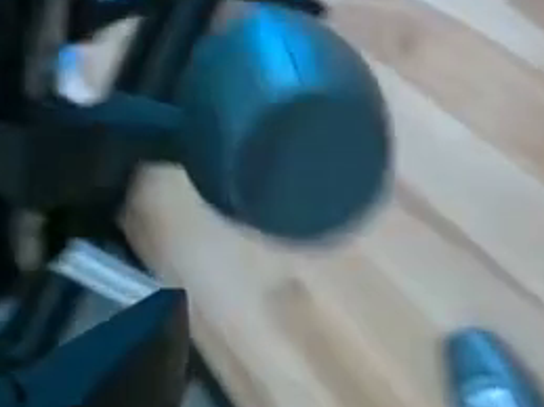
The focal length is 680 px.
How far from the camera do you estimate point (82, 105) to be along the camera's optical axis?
0.656 feet

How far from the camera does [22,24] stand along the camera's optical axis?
0.191 m

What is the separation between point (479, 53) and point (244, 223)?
26.6 centimetres

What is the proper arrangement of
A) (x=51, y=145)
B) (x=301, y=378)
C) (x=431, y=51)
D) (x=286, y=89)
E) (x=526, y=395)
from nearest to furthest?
(x=286, y=89) < (x=51, y=145) < (x=526, y=395) < (x=431, y=51) < (x=301, y=378)

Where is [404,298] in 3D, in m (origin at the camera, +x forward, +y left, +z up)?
(0.360, -0.071, -0.051)

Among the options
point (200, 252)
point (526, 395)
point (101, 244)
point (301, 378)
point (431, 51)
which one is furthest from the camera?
point (101, 244)

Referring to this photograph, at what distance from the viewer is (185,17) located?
52.8 centimetres

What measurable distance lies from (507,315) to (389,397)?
8.2 centimetres

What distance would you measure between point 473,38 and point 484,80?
2.5 cm

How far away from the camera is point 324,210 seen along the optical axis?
0.121 meters

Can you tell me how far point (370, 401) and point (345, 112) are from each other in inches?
11.25

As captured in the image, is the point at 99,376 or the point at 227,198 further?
the point at 227,198

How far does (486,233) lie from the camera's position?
1.082 feet

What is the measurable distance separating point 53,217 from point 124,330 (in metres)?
0.160

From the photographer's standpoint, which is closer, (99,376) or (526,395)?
(99,376)

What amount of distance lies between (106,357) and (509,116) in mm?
290

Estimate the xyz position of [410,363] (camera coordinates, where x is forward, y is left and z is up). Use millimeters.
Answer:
(352, -73, -84)

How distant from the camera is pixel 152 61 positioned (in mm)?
554

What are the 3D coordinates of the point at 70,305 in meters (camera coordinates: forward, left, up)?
(0.610, 0.175, -0.089)

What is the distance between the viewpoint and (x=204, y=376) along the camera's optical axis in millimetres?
478

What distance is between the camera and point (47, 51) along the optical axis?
7.85 inches

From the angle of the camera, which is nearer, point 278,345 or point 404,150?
point 404,150

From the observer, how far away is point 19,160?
7.26 inches
